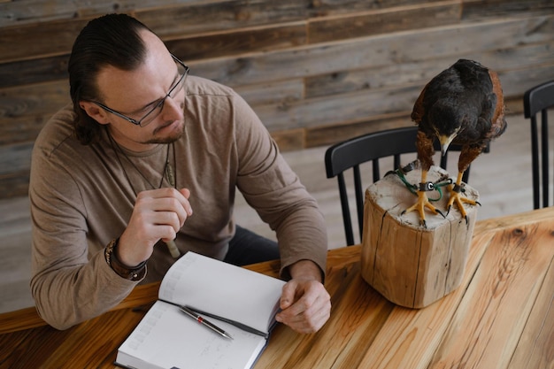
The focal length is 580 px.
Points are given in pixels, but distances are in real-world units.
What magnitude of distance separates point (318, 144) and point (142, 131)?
6.40ft

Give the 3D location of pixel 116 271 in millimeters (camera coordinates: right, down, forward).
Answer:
(-337, 182, 1212)

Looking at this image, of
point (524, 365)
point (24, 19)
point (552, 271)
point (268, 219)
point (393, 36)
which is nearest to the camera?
point (524, 365)

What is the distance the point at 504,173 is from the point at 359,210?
5.25 ft

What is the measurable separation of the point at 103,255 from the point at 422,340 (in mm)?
695

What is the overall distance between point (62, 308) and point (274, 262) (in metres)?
0.50

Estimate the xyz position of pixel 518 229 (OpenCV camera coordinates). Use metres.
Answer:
(0.61, 0.12, 1.47)

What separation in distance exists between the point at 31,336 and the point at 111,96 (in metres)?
0.56

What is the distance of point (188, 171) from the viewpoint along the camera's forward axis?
1506 mm

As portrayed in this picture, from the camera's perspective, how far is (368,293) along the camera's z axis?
1327 millimetres

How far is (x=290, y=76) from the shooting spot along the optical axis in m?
2.90

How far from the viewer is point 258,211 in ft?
5.32

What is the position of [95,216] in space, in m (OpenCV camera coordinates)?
(-0.46, 0.08, 1.46)

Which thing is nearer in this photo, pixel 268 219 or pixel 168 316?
pixel 168 316

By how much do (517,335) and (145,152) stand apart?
0.95 meters

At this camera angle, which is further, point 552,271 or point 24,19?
point 24,19

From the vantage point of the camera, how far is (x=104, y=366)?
3.86 feet

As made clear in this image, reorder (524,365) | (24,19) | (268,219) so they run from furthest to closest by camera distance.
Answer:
(24,19) → (268,219) → (524,365)

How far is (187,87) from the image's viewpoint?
1.51 metres

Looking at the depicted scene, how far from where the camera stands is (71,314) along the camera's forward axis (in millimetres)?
1229

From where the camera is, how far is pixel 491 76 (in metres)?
1.15

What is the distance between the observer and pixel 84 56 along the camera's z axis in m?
1.24
